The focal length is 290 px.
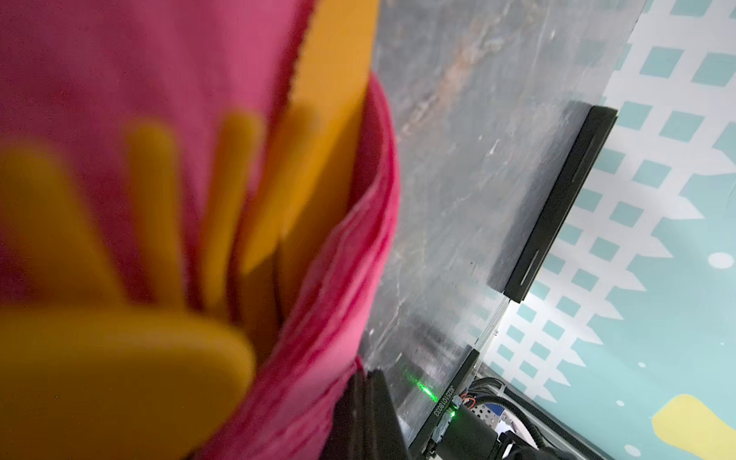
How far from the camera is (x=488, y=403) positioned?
36.9 centimetres

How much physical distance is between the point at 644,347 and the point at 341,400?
61.3cm

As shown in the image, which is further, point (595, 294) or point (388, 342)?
point (595, 294)

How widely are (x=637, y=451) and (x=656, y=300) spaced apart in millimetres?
292

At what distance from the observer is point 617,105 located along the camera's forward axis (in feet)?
1.319

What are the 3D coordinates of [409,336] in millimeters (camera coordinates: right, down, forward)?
(19, 46, 138)

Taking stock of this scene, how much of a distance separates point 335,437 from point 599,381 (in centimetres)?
67.2

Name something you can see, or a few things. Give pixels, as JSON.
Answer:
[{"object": "utensils", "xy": [231, 193]}]

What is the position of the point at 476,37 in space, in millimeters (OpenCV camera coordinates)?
(26, -44, 71)

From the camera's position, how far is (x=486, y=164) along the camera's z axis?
0.119 meters

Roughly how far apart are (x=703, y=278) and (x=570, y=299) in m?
0.164

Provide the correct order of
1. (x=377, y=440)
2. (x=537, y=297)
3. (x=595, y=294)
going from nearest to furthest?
(x=377, y=440) → (x=595, y=294) → (x=537, y=297)

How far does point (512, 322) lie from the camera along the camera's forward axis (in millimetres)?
620

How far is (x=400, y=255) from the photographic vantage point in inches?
3.56

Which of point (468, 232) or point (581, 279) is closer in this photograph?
point (468, 232)

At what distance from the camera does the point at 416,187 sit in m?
0.080

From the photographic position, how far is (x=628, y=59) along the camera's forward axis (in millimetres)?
379

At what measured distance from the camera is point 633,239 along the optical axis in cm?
44.2
